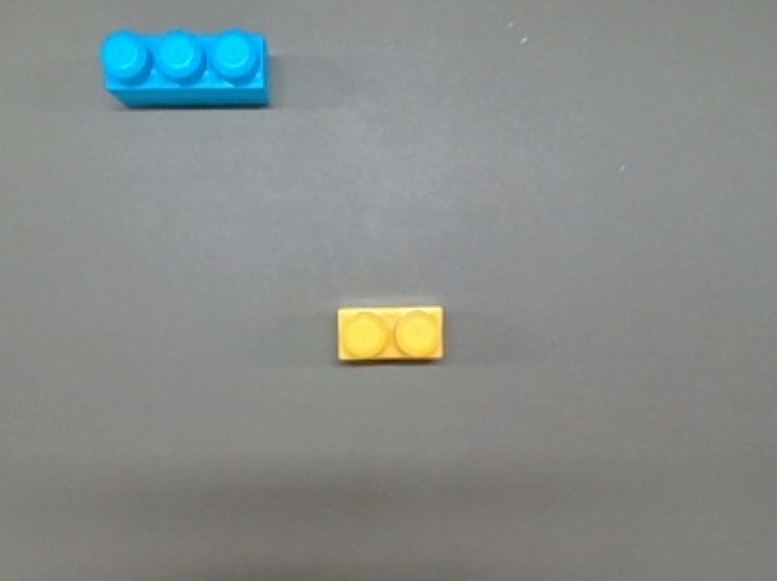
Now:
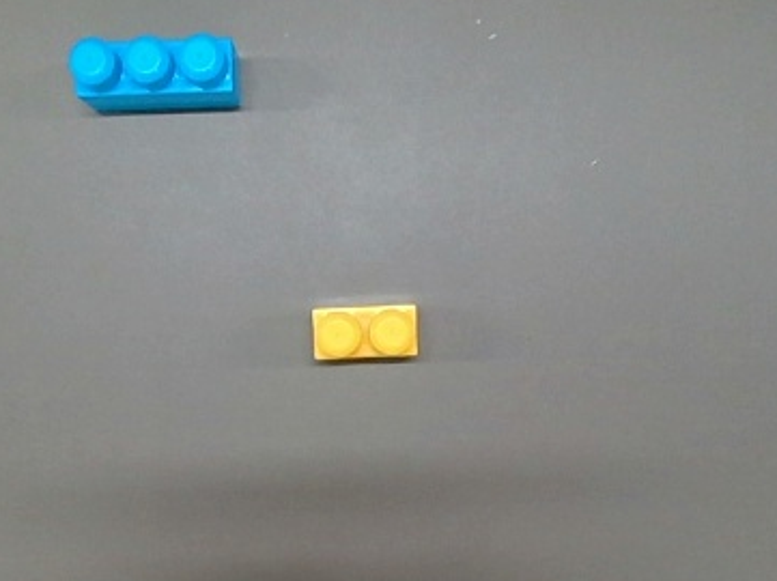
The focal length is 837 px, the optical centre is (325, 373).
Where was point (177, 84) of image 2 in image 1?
[208, 80]
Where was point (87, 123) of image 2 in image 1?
[114, 117]
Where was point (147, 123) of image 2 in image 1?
[175, 118]
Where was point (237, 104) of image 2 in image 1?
[267, 101]
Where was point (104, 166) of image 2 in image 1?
[131, 161]
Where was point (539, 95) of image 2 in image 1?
[569, 100]
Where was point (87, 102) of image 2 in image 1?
[116, 95]
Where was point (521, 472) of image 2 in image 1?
[542, 477]
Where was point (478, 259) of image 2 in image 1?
[504, 263]
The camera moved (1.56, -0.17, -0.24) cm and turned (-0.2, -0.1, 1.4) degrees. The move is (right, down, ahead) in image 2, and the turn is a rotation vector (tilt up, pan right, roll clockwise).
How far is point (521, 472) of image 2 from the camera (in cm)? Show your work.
In image 1: (542, 477)
Lens distortion: small
Corrected for the turn = (542, 477) rotated by (0.2, 0.1, -1.4) degrees = (546, 469)
Shift in x = 546 − 521 = 25 px
Pixels from centre = 546 − 325 = 221 px
Depth = (focal length × move right − pixels from centre × move ahead) / shift = (837 × 1.56 − 221 × (-0.24)) / 25 = (1305.72 − (-53.04)) / 25 = 1358.76 / 25 = 54.4 cm
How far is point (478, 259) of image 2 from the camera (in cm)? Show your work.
In image 1: (504, 263)
Lens distortion: small
Corrected for the turn = (504, 263) rotated by (0.2, 0.1, -1.4) degrees = (503, 256)
Shift in x = 503 − 478 = 25 px
Pixels from centre = 503 − 325 = 178 px
Depth = (focal length × move right − pixels from centre × move ahead) / shift = (837 × 1.56 − 178 × (-0.24)) / 25 = (1305.72 − (-42.72)) / 25 = 1348.44 / 25 = 53.9 cm
